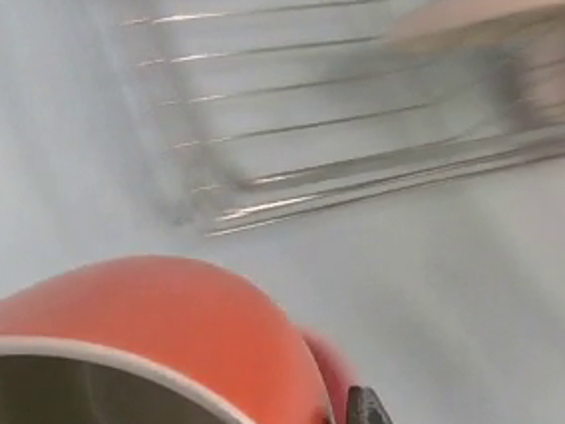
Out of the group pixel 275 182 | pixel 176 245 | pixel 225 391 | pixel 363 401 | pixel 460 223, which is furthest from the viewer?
pixel 460 223

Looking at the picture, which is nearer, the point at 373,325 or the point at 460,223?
the point at 373,325

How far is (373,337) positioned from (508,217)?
158mm

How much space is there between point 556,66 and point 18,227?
392 millimetres

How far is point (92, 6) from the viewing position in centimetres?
51.5

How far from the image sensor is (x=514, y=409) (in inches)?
19.40

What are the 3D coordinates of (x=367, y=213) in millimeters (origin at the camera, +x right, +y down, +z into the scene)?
(57, 2, 520)

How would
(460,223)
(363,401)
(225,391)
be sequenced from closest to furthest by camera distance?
(225,391) < (363,401) < (460,223)

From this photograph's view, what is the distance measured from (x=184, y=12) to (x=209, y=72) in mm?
47

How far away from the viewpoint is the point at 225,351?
11.7 cm

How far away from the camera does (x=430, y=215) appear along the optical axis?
0.540 meters

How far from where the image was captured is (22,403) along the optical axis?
161 millimetres

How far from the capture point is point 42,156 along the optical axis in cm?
45.5

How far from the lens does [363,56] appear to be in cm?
58.5

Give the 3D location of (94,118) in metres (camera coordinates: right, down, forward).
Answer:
(-0.111, -0.054, 0.479)

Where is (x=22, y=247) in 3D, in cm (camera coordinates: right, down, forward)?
(-13.9, 2.0, 42.7)

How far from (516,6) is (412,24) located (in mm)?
62

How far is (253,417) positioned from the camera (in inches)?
4.09

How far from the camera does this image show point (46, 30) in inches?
19.48

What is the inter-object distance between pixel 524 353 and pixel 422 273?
9.0 cm

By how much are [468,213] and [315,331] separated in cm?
16.0

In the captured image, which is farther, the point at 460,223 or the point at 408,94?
the point at 408,94
